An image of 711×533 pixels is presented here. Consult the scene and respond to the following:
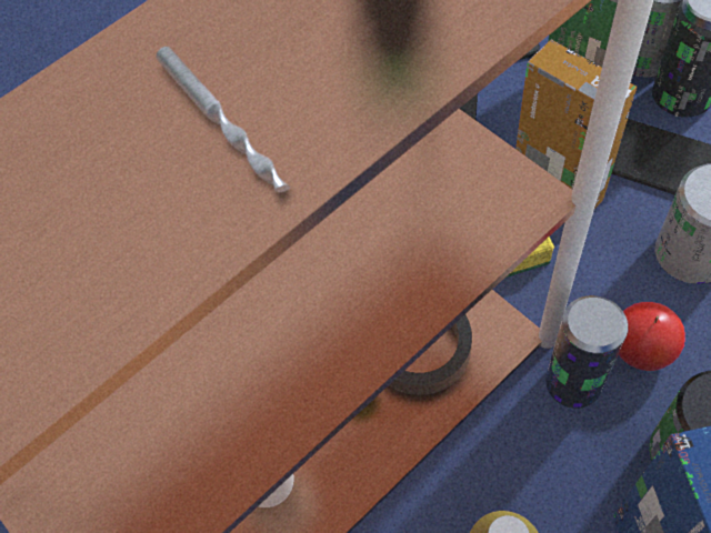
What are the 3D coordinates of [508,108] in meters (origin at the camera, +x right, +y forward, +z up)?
(0.178, 1.006, 0.184)

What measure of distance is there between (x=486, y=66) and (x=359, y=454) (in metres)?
0.480

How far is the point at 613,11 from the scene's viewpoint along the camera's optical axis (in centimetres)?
84.6

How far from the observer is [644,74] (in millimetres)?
1003

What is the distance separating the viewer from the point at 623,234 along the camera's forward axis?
2.978 ft

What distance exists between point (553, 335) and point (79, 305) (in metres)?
0.561

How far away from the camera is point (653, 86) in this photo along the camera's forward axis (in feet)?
3.235

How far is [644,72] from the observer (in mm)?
1000

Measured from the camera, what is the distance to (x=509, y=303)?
2.839ft

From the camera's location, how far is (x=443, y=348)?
0.846 m

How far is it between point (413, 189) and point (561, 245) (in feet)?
0.441

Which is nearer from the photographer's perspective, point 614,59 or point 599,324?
point 614,59

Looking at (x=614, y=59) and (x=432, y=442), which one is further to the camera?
(x=432, y=442)

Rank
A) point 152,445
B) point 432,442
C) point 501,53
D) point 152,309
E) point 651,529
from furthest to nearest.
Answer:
point 432,442, point 651,529, point 152,445, point 501,53, point 152,309

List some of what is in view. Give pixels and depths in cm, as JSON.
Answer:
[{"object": "can", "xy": [586, 351], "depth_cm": 70.6}]

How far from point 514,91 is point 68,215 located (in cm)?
73.4

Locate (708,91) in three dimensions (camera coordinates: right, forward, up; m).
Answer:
(0.383, 0.938, 0.190)

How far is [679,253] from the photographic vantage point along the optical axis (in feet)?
2.756
